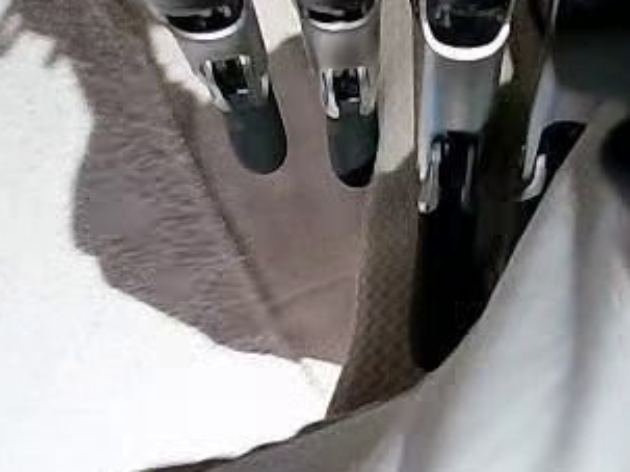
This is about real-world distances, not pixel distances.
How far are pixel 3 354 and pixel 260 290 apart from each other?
0.610ft

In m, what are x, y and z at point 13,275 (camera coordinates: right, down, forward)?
(-0.190, 0.027, 0.432)

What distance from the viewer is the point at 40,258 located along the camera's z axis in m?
0.428

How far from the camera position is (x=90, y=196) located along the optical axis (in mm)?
409

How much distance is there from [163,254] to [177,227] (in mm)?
23

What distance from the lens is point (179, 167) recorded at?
40.5cm

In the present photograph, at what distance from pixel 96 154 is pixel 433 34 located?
30.3 centimetres

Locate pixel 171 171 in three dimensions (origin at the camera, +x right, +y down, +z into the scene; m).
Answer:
(-0.084, -0.036, 0.406)

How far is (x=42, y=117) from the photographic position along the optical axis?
38.4 centimetres

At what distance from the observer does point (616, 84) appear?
6.2 centimetres

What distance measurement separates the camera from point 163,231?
0.428m

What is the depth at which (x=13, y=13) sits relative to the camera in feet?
1.169

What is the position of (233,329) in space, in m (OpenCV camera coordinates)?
(-0.060, 0.070, 0.484)

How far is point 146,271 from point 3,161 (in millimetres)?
103

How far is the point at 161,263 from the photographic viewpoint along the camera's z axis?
44.0cm

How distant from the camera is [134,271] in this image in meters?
0.443

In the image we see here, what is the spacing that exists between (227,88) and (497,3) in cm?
7.0
